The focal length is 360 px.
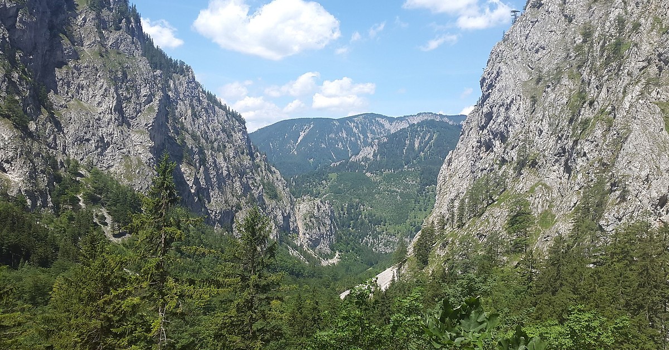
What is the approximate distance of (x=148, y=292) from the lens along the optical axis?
19.7 metres

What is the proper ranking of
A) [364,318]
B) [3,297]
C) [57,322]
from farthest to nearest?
[57,322]
[3,297]
[364,318]

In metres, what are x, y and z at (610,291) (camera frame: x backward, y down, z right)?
(-38.69, 12.62, 29.85)

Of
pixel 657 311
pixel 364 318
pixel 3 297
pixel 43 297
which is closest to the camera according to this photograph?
pixel 364 318

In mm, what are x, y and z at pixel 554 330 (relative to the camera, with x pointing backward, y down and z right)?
(-27219, 11807, 16797)

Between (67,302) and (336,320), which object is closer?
(336,320)

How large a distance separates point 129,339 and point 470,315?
884 inches

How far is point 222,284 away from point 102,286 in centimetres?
704

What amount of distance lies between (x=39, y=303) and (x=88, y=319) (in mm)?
61571

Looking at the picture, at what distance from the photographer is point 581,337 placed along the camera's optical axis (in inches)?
1007

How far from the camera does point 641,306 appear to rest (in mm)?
38188

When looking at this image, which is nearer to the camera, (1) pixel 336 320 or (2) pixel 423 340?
(1) pixel 336 320

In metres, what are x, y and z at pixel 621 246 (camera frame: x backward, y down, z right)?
(-51.00, 10.19, 40.94)

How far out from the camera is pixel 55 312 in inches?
1142

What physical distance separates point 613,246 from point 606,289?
20068 mm

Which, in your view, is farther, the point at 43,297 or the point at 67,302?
the point at 43,297

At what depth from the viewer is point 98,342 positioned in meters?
21.7

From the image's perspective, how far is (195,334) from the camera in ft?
115

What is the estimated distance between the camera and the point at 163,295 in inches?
770

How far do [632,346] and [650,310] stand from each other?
14.6 m

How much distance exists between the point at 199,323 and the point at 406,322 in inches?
1575

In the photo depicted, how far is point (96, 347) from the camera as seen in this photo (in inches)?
848

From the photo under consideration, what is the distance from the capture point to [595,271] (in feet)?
146
